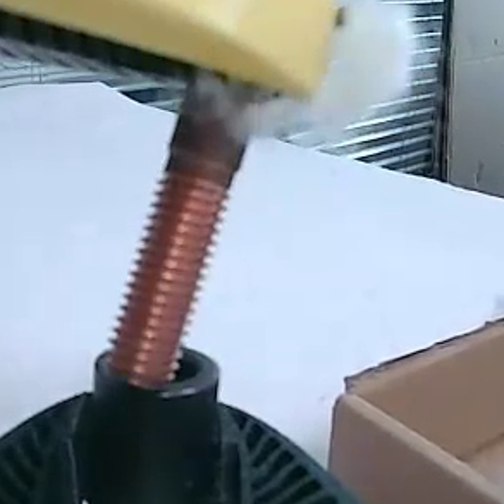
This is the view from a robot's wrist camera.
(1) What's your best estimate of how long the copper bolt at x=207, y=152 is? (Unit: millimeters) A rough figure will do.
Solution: 37 mm.
